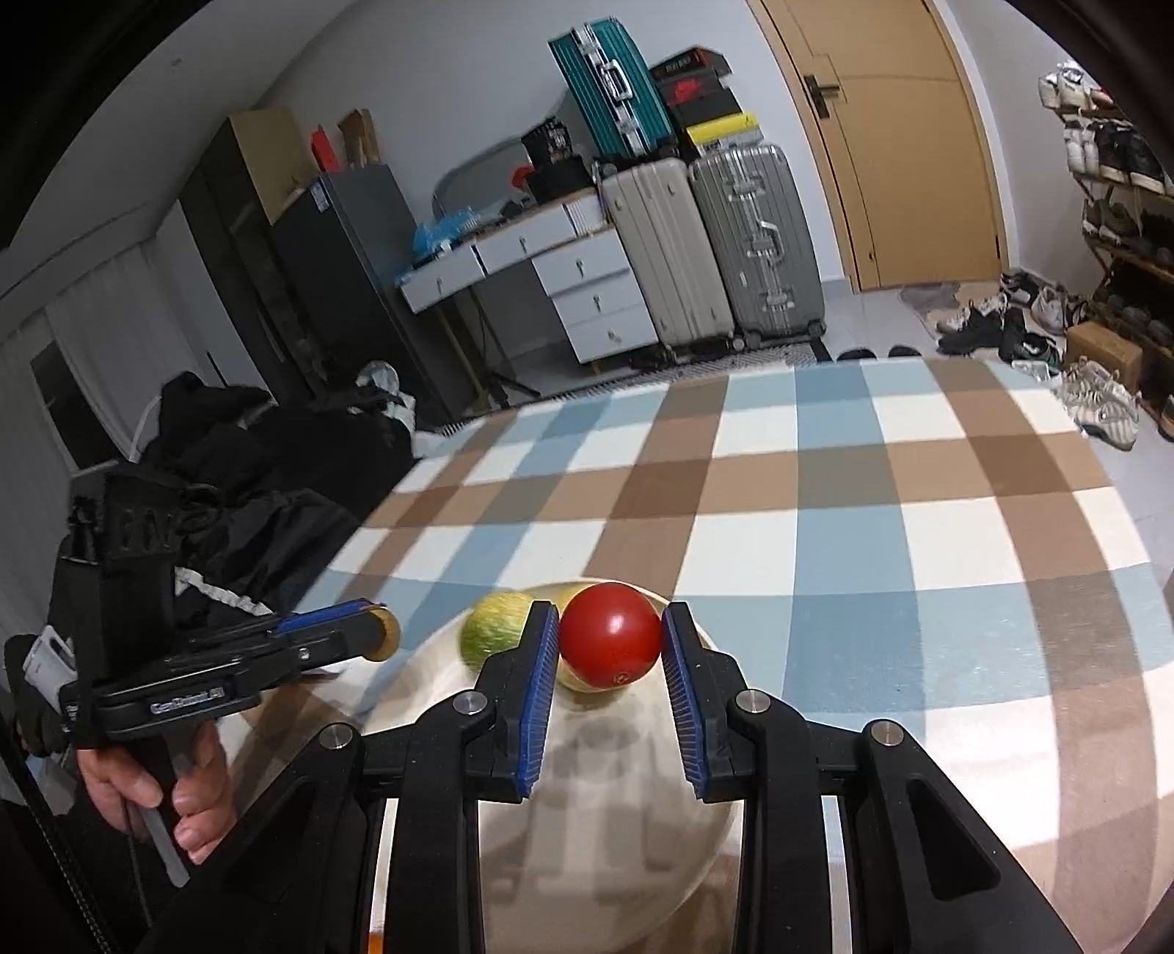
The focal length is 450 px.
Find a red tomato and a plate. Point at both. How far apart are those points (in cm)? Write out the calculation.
Red tomato: at (609, 630), depth ≈ 11.9 cm
Plate: at (613, 842), depth ≈ 14.7 cm
Gap in the image plane ≈ 10.3 cm
Depth gap = 14.7 - 11.9 = 2.8 cm
Total distance = √(gap in the image plane² + depth gap²) = √(10.3² + 2.8²) = 10.7 cm
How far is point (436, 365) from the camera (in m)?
2.007
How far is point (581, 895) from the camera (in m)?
0.130
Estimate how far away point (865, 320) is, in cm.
154.3
